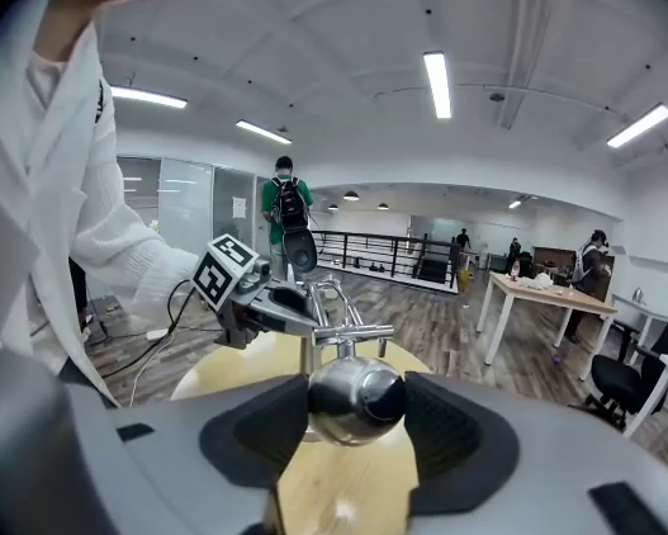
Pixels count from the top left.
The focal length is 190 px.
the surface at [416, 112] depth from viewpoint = 3.01 m.
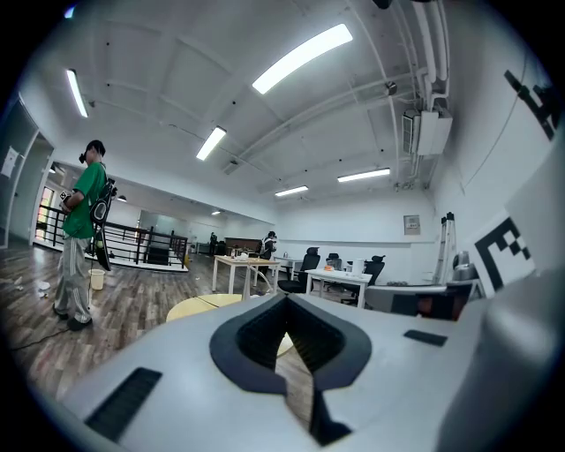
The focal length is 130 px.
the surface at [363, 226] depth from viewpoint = 3.79 m.
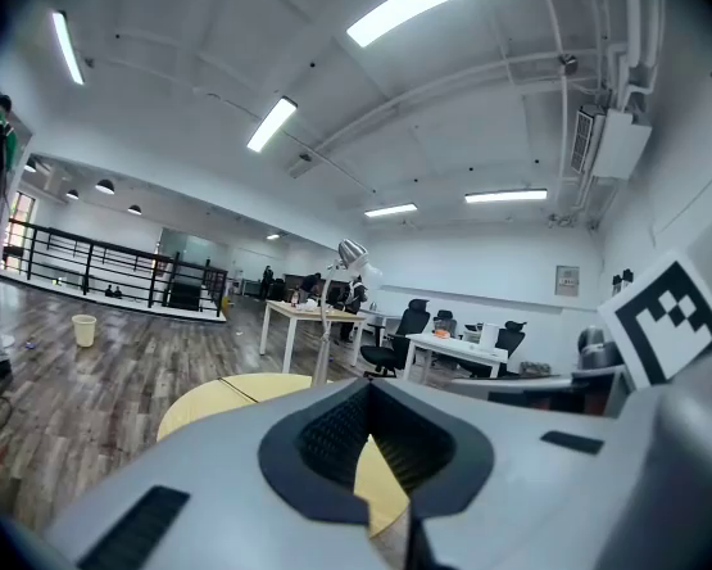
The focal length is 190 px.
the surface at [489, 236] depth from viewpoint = 3.51 m.
